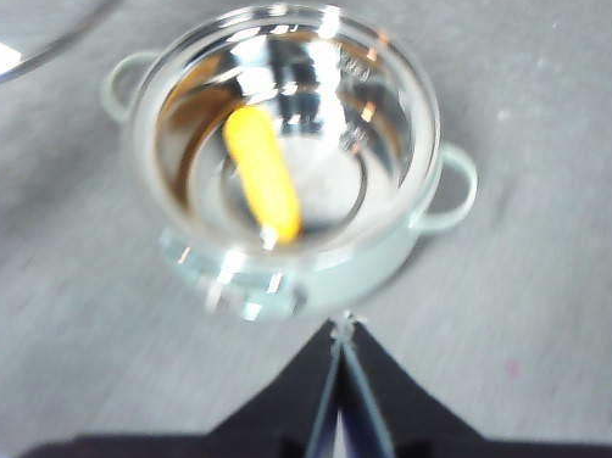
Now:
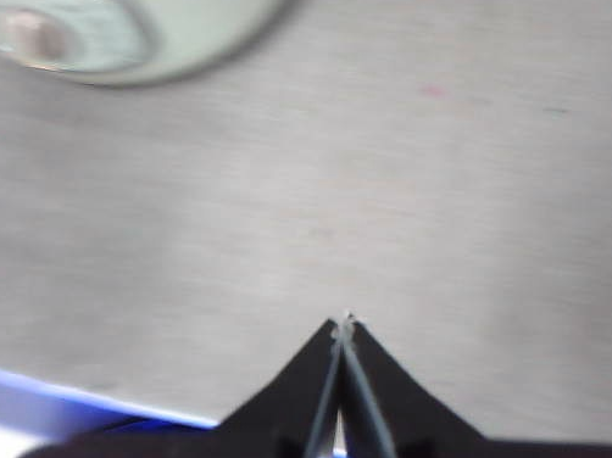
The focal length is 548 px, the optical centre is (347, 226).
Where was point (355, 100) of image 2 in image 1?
[449, 364]
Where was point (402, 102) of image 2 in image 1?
[488, 377]
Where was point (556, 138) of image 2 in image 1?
hidden
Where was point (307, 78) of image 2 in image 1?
[414, 332]
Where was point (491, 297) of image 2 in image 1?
out of view
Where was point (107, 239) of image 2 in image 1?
hidden
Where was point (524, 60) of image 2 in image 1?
[597, 364]
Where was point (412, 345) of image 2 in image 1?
out of view
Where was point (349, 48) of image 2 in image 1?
[452, 312]
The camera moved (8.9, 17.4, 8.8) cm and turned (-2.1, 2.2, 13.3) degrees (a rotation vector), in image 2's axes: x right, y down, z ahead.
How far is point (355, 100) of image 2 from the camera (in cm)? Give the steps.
Match in image 1: (449, 364)
Lens distortion: small
Without the rotation = (449, 364) rotated by (2.1, -2.2, -13.3) degrees = (453, 318)
Shift in y = 318 - 100 = 218 px
Pixels from centre = 318 - 226 = 92 px
Depth = (focal length · move down - pixels from centre · move ahead) / shift = (548 · 17.4 - 92 · 8.8) / 218 = (9535.2 - 809.6) / 218 = 8725.6 / 218 = 40.0 cm
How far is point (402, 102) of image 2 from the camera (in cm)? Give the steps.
Match in image 1: (488, 377)
Lens distortion: small
Without the rotation = (488, 377) rotated by (2.1, -2.2, -13.3) degrees = (493, 321)
Shift in y = 321 - 102 = 219 px
Pixels from centre = 321 - 226 = 95 px
Depth = (focal length · move down - pixels from centre · move ahead) / shift = (548 · 17.4 - 95 · 8.8) / 219 = (9535.2 - 836) / 219 = 8699.2 / 219 = 39.7 cm
